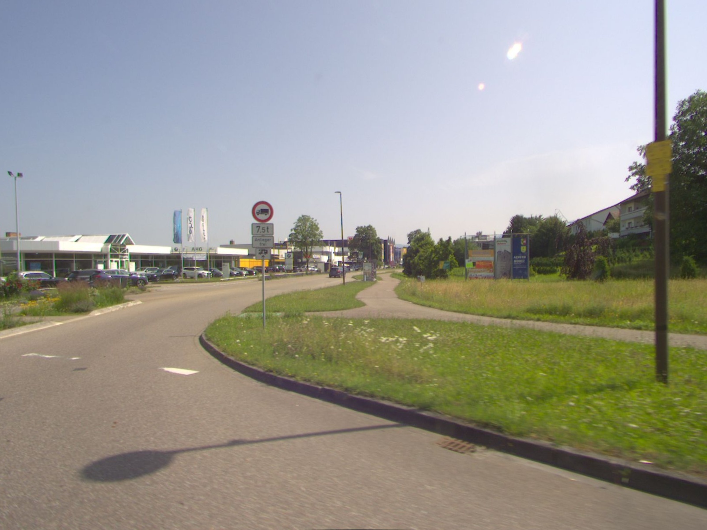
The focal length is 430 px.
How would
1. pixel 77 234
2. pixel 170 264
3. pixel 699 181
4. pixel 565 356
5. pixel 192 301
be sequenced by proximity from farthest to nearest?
pixel 170 264 > pixel 77 234 > pixel 699 181 > pixel 192 301 > pixel 565 356

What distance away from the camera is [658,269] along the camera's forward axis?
131 feet

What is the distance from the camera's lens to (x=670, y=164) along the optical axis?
5410mm

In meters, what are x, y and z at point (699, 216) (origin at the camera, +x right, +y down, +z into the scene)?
(31.87, -4.32, 39.72)

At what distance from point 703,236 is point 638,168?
31.8ft

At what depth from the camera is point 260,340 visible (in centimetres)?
972

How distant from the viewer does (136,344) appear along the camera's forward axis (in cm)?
997

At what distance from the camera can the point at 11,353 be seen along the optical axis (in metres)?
8.81

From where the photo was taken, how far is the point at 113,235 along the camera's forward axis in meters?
57.6

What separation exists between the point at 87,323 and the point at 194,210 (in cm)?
3755

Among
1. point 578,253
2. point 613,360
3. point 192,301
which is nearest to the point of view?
point 613,360

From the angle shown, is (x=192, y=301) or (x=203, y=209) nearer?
(x=192, y=301)

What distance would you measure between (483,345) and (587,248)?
3566cm

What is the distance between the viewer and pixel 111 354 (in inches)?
343

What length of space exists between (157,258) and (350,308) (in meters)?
58.9

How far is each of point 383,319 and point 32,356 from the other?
8332 mm

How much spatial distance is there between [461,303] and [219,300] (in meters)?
14.0

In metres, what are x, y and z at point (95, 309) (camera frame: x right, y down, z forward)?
(-10.47, 1.73, 17.69)

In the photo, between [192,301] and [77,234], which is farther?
[77,234]

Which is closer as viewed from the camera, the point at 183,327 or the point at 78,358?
the point at 78,358

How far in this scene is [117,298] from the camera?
70.9 ft

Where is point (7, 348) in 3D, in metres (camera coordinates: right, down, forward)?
(-7.60, 1.77, 9.57)

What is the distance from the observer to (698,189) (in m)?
40.2
